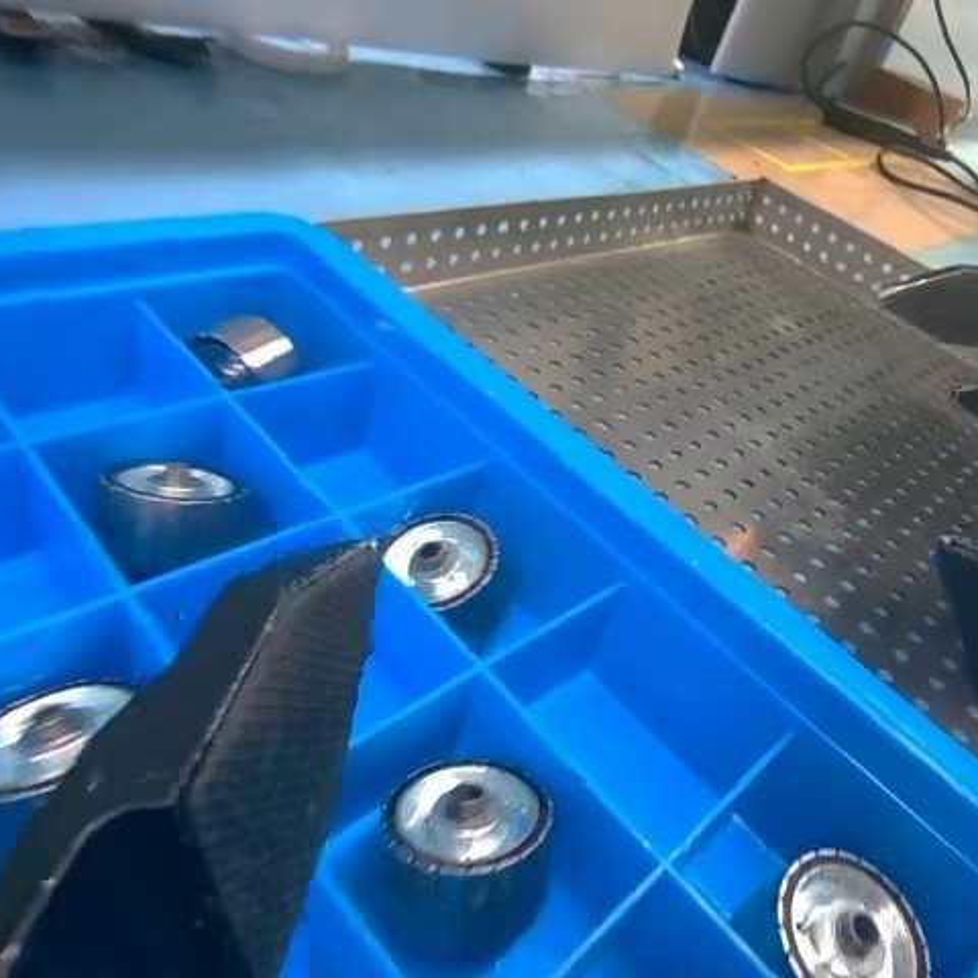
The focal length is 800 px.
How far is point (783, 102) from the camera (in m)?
1.012
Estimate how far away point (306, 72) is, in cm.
59.2
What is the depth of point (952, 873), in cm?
17.3
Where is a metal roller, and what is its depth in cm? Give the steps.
Location: (469, 824)
Opposite edges: (386, 860), (549, 860)
Span in pixels = 549 - 386 = 163 px
Real span ≈ 3.3 cm
Distance = focal length · real span / span in pixels = 800 · 3.3 / 163 = 16.2 cm
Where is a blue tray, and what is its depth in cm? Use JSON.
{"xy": [703, 738], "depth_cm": 20.6}
